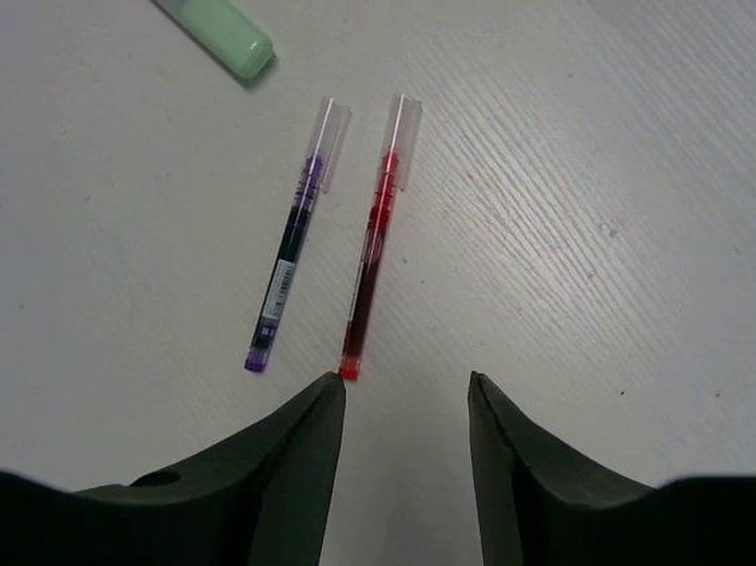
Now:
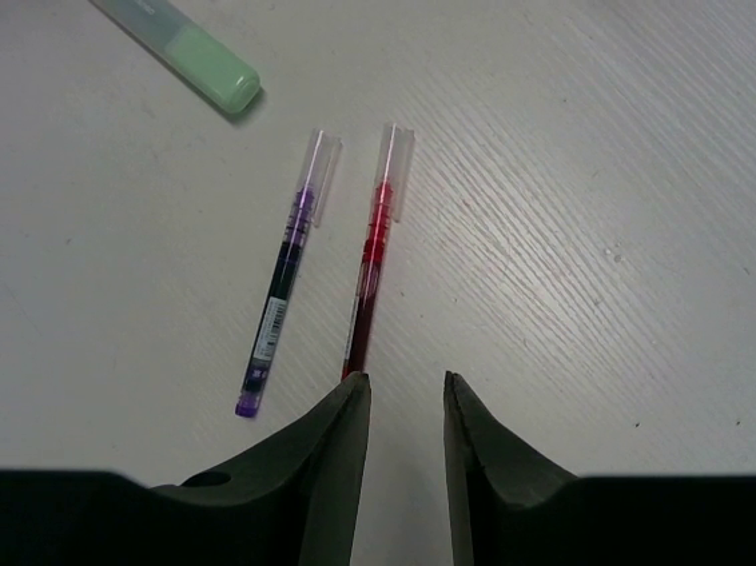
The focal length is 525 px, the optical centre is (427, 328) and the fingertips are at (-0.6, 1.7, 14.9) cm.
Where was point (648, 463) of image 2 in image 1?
[630, 429]
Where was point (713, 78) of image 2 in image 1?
[719, 57]
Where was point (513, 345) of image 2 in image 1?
[509, 313]
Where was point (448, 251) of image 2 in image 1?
[450, 221]
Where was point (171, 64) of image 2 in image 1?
[187, 27]
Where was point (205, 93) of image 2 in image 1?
[219, 57]
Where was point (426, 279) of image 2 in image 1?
[428, 247]
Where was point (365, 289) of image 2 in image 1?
[369, 254]
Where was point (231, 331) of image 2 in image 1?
[241, 290]
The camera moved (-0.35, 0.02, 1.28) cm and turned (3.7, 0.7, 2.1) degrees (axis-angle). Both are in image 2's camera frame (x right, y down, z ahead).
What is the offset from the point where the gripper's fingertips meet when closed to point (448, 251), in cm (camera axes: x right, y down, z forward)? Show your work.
Same point in image 1: (450, 221)
Lens distortion: small
With the camera's turn undone = (450, 221) rotated by (-3.7, -0.7, -2.1) degrees = (440, 255)
Shift in x = 440 - 448 = -8 px, too small to triangulate
Estimated depth ≈ 24.8 cm
Right of the camera = (x - centre x) * depth / focal length = (448 - 427) * 24.8 / 525 = 1.0 cm
Down from the camera = (y - centre y) * depth / focal length = (251 - 328) * 24.8 / 525 = -3.6 cm
Offset = (right, down, depth) - fingertips = (1.0, -3.6, 24.8) - (-0.6, 1.7, 14.9) = (1.6, -5.3, 9.9) cm
Between the fingers? no
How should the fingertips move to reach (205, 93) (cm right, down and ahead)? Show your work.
Same point in image 1: (219, 57)
Lens distortion: small
With the camera's turn undone = (219, 57) rotated by (-3.7, -0.7, -2.1) degrees = (209, 105)
Shift in y = 105 - 93 = 12 px
Pixels from centre = 105 - 328 = -223 px
Depth = (focal length * move down - pixels from centre * move ahead) / shift = (525 * 0.02 - (-223) * 1.28) / 12 = (10.5 - (-285.44)) / 12 = 295.94 / 12 = 24.7 cm
Right of the camera ≈ -10.6 cm
Down from the camera ≈ -11.2 cm
Offset = (right, down, depth) - fingertips = (-10.6, -11.2, 24.7) - (-0.6, 1.7, 14.9) = (-10.0, -12.9, 9.8) cm
Between the fingers? no
